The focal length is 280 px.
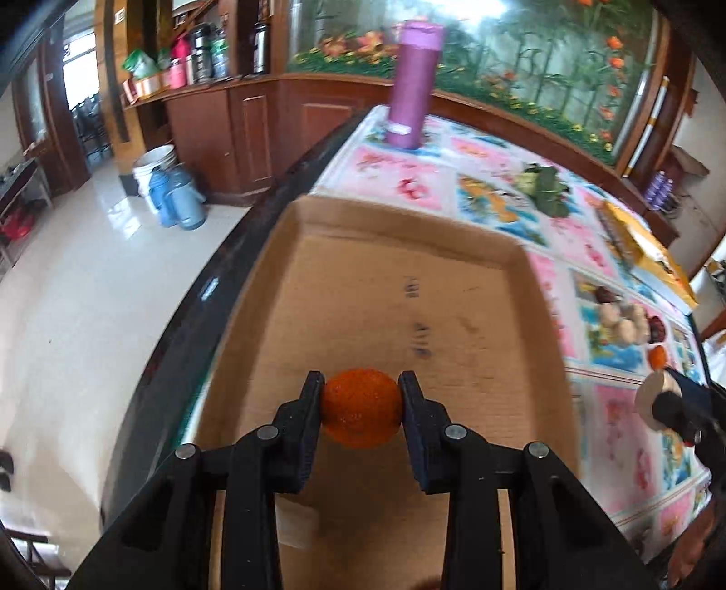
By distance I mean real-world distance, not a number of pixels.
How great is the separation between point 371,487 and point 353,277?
0.150 metres

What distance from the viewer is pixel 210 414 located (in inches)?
4.63

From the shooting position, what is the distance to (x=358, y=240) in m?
0.240

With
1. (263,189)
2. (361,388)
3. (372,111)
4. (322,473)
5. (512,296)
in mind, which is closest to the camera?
(361,388)

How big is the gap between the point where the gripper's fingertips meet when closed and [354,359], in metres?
0.045

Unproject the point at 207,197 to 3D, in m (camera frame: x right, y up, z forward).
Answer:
(-0.915, 0.643, 1.385)

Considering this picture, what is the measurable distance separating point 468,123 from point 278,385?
1309mm

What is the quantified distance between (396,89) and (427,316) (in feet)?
1.143

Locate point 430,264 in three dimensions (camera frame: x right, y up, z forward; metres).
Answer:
(0.059, 0.036, 0.235)

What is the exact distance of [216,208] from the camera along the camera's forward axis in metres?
1.420

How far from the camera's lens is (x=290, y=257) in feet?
0.725

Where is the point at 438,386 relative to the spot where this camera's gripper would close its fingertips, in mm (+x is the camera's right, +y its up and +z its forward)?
(50, -17, 40)

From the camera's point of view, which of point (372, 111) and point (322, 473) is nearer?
point (322, 473)

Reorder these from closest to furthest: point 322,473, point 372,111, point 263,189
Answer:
point 322,473
point 372,111
point 263,189

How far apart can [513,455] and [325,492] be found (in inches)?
4.15

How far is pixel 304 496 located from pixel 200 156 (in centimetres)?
162.4

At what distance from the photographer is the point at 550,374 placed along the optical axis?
160mm

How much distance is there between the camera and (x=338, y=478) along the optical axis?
0.432 ft

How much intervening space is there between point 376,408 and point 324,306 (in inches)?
4.29

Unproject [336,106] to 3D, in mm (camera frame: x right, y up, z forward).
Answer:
(-115, 918, 1046)

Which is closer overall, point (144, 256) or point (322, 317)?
point (322, 317)

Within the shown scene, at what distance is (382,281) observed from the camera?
0.711 feet

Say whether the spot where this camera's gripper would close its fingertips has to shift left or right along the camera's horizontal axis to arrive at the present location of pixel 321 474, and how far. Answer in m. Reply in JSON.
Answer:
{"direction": "left", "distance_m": 0.022}

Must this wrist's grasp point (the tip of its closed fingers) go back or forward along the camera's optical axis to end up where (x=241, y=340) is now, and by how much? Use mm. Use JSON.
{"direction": "forward", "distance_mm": 21}

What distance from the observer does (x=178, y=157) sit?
117.9 centimetres

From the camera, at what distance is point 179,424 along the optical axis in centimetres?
13.8

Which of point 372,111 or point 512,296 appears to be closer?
point 512,296
